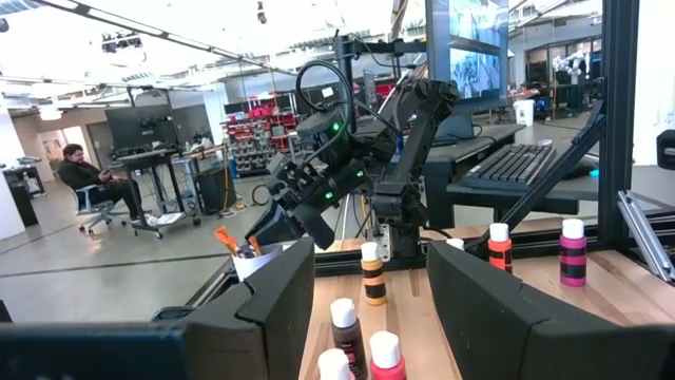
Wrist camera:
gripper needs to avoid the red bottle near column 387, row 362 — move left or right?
left
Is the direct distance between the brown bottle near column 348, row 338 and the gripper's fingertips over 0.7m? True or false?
false
